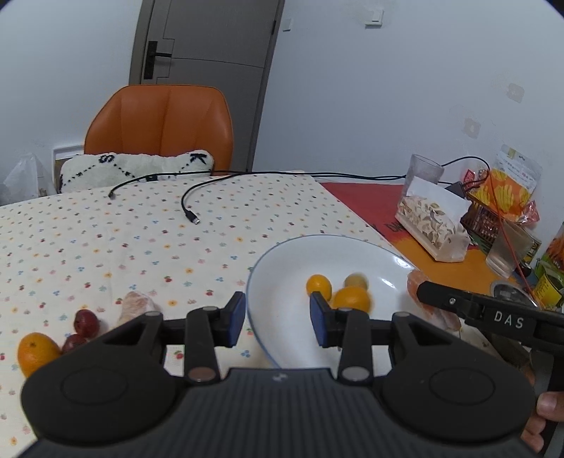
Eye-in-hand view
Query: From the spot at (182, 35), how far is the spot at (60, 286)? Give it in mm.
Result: 1559 millimetres
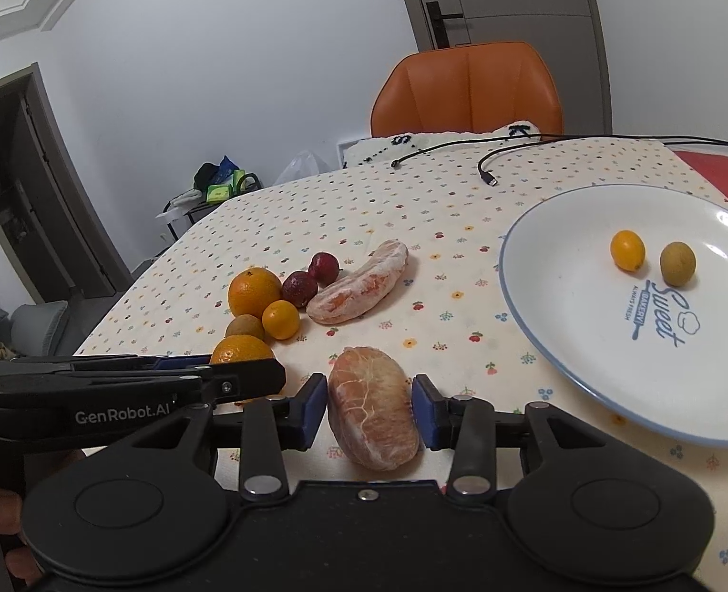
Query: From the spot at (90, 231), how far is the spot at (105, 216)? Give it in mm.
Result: 166 millimetres
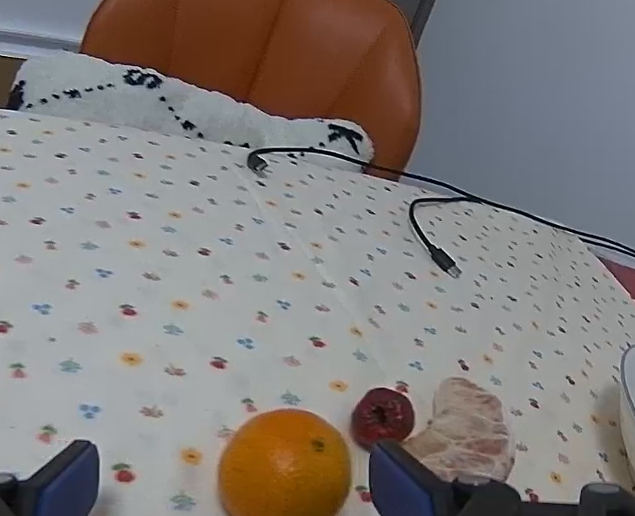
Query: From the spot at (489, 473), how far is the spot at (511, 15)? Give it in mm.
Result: 1492 millimetres
